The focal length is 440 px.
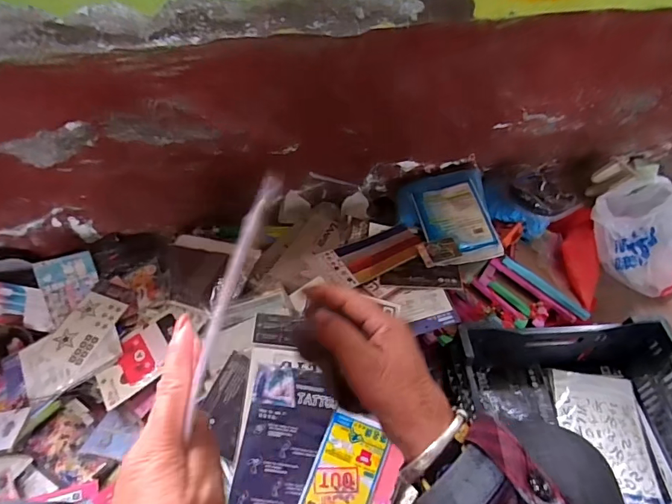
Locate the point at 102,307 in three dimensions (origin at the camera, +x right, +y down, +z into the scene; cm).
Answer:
(-44.8, 10.7, 89.8)

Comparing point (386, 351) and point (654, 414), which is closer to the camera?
point (386, 351)

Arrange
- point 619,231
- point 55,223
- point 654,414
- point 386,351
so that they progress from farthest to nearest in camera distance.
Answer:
point 619,231, point 55,223, point 654,414, point 386,351

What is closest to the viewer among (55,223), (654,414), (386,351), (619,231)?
(386,351)

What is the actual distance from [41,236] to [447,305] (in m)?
0.824

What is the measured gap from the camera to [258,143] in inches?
36.28

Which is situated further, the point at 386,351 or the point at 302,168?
the point at 302,168

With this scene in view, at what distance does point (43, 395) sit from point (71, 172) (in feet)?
1.315

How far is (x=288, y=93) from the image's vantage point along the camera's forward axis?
857 mm

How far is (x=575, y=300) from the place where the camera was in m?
0.935

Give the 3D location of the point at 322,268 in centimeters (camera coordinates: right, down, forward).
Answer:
(-2.4, 3.3, 87.7)

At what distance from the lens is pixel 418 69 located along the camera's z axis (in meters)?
0.902

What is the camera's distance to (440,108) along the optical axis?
0.992m

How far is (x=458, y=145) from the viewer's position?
1096 millimetres

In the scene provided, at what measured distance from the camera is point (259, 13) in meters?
0.736

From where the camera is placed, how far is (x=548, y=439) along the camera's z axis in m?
0.371

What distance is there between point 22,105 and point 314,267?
54.6 cm

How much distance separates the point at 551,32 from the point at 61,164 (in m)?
1.032

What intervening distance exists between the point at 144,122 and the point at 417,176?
25.40 inches

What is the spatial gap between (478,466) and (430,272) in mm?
629

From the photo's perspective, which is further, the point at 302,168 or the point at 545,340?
the point at 302,168

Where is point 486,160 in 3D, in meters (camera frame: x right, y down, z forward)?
(0.413, -0.252, 1.174)

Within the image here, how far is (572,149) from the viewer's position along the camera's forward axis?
1271 mm
